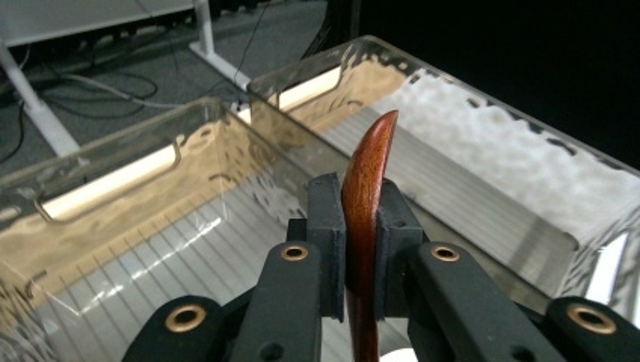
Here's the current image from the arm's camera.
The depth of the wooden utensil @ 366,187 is 8.8 cm.
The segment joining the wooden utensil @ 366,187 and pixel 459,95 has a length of 24.3 cm.
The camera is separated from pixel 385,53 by 31.9 cm.
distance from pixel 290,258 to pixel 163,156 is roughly 19.0 cm
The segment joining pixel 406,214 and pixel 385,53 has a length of 27.3 cm.
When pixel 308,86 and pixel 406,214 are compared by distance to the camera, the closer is pixel 406,214.
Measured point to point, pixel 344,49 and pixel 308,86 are 5.2 cm apart.
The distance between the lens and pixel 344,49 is 31.0 cm.
